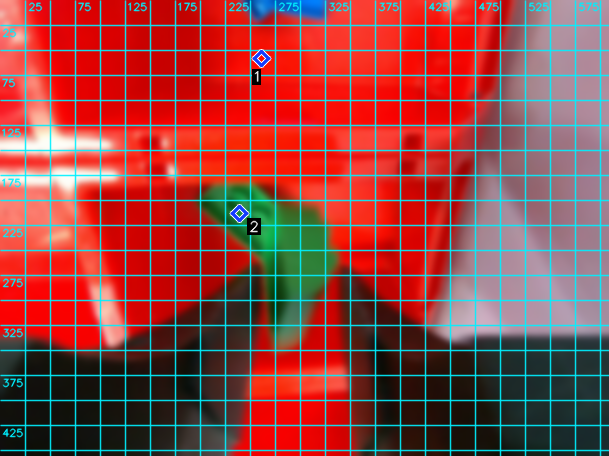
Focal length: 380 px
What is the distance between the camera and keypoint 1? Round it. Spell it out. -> Eighteen centimetres
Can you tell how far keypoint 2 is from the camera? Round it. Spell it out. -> Twenty-one centimetres
